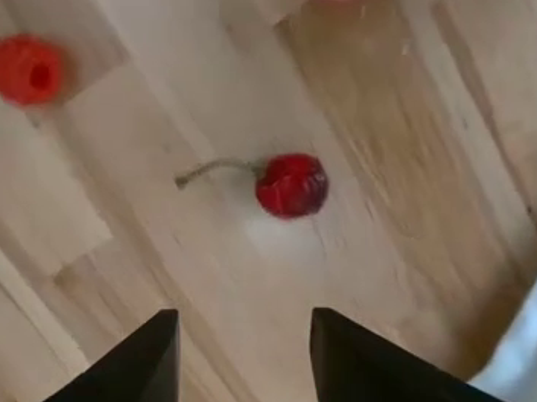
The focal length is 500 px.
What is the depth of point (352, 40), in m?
0.160
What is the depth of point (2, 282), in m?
0.204
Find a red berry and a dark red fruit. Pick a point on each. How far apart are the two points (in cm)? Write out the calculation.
Red berry: pixel (20, 58), depth ≈ 15.4 cm
Dark red fruit: pixel (291, 175), depth ≈ 16.3 cm
Difference across the image ≈ 9.3 cm
Depth difference = 16.3 - 15.4 = 0.9 cm
Total distance = sqrt(difference across the image^2 + depth difference^2) = sqrt(9.3^2 + 0.9^2) = 9.3 cm
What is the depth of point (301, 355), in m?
0.203
